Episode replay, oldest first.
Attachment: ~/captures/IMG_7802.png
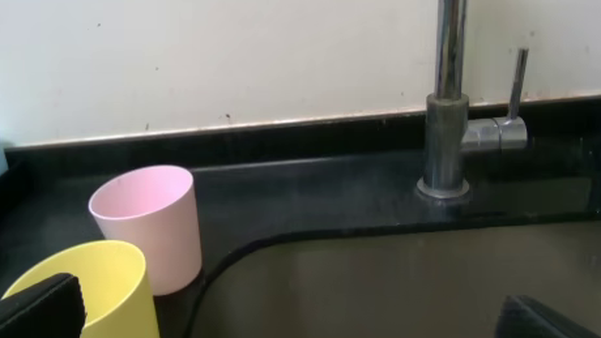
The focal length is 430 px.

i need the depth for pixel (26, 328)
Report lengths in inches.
Approximately 3.0 inches.
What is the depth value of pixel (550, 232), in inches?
It's 15.2 inches away.
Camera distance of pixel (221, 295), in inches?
Pixel (221, 295) sits about 14.2 inches away.
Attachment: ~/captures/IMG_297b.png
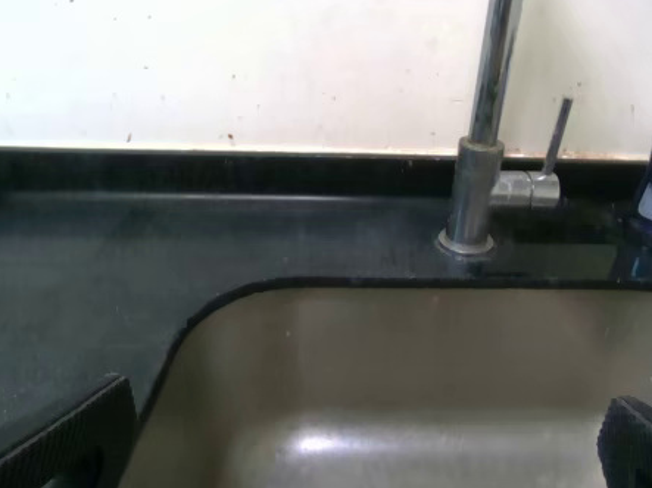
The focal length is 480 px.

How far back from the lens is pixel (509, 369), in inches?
Close to 16.9 inches.
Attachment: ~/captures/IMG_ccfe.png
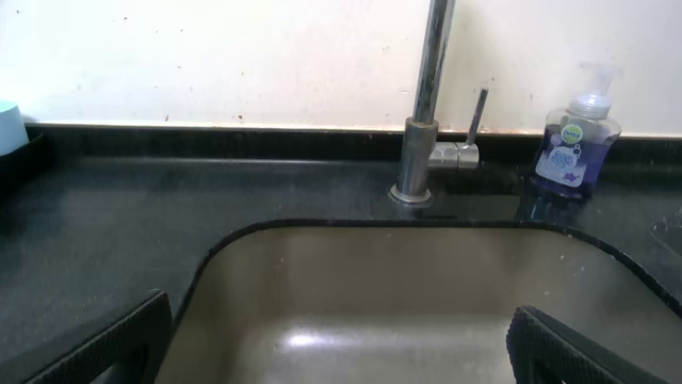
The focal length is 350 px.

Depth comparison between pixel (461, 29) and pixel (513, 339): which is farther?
The farther one is pixel (461, 29).
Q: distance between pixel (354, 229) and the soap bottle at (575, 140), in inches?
About 11.2 inches, straight-line.
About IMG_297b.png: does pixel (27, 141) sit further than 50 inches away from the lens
no
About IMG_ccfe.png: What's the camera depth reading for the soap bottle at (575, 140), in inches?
16.2 inches or so.
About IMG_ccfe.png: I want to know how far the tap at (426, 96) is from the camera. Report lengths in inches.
Maybe 14.4 inches.
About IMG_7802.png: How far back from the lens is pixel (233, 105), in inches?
About 19.4 inches.
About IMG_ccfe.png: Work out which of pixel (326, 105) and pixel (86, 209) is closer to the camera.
That would be pixel (86, 209).
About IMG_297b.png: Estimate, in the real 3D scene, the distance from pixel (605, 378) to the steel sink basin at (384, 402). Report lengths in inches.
I get 8.2 inches.
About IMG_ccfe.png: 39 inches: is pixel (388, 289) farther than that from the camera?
no
